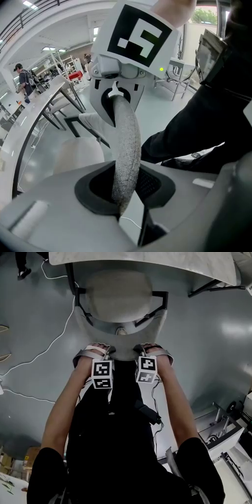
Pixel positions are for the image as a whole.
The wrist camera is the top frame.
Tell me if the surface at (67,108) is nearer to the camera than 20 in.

no

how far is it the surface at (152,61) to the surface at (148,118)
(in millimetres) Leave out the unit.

1056

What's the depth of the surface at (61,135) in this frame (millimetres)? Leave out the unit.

987

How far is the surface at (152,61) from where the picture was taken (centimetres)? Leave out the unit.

7

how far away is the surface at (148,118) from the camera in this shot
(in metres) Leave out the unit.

1.09

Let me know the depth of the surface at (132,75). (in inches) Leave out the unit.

4

